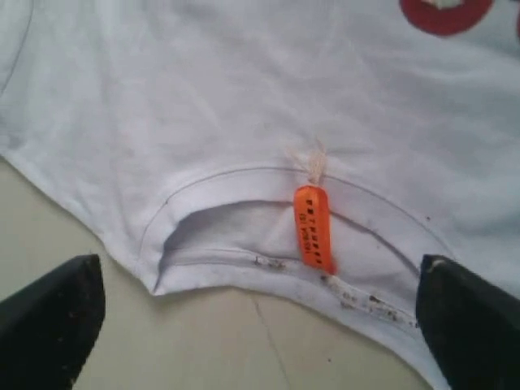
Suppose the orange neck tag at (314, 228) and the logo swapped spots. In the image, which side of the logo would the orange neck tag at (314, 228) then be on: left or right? right
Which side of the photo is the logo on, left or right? right
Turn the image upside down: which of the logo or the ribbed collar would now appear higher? the ribbed collar
